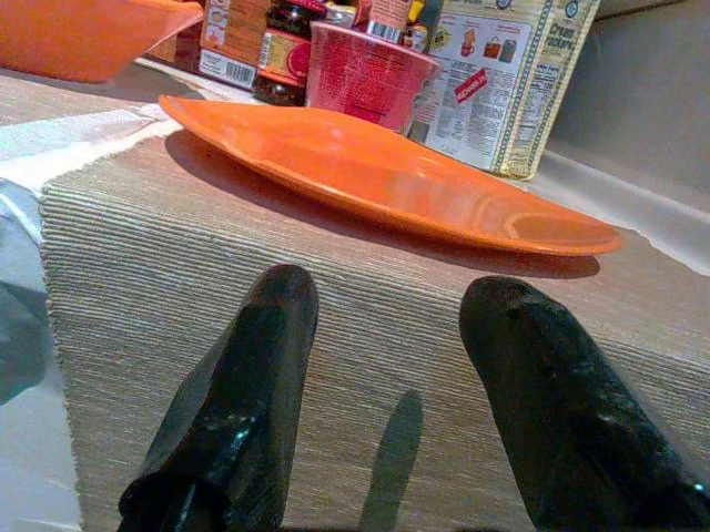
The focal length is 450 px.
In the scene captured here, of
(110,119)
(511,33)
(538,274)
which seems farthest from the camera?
(511,33)

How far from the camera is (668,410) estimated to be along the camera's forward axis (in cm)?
14.6

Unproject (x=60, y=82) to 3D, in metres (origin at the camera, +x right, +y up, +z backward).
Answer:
(-0.163, 0.098, -0.250)

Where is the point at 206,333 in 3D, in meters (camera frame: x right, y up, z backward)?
(-0.046, -0.023, -0.140)

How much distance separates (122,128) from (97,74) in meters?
0.092

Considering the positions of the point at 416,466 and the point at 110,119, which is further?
the point at 110,119

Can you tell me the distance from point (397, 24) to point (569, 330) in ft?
1.320

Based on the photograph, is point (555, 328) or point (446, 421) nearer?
point (555, 328)

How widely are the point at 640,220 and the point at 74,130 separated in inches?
15.64

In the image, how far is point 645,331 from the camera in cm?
15.5

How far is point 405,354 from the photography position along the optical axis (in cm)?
14.1

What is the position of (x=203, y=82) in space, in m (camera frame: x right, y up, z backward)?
(-0.163, 0.191, -0.486)

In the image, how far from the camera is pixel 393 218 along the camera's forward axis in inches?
5.87

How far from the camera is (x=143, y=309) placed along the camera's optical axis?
0.448ft

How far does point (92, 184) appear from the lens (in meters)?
0.133

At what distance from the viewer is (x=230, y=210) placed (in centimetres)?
14.5

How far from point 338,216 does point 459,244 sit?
0.048 m

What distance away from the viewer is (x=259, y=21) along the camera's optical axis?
19.33 inches

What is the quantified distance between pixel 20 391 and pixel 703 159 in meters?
0.455

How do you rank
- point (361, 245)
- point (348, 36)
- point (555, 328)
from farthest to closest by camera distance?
point (348, 36) → point (361, 245) → point (555, 328)

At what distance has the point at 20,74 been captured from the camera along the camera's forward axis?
0.238 metres

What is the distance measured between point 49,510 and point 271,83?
15.88 inches

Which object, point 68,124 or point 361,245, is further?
point 68,124
